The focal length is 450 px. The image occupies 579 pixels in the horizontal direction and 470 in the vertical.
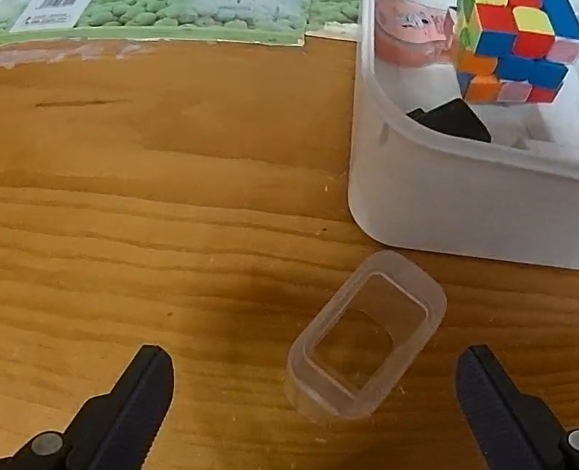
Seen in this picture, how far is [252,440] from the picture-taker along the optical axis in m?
0.156

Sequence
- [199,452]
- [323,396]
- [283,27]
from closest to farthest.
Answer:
1. [323,396]
2. [199,452]
3. [283,27]

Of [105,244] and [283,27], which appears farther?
[283,27]

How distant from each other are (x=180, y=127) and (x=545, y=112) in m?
0.192

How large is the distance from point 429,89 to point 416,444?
0.182 m

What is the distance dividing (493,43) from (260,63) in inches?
4.93

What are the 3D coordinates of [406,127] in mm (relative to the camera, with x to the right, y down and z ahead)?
(31, -28, 112)

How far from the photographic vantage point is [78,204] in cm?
19.5

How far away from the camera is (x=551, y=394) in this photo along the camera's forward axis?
16.4cm

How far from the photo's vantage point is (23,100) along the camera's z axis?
0.222 metres

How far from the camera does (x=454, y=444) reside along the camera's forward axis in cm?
15.6

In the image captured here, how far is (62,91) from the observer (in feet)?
0.737

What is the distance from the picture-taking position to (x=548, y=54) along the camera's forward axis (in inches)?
6.68

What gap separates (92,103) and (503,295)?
0.757 feet

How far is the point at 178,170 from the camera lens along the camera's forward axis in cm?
20.4

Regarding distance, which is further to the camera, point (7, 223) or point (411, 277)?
point (7, 223)

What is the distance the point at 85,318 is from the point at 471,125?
0.192 m

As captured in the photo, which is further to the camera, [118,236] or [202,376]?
[118,236]

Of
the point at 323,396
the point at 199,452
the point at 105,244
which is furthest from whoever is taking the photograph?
the point at 105,244

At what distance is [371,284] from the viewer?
0.414 feet

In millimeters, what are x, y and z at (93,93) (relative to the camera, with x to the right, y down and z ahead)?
(-110, -79, 224)

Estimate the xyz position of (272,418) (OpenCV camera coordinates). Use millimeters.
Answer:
(-7, 70, 160)

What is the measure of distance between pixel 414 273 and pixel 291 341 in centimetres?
6.7
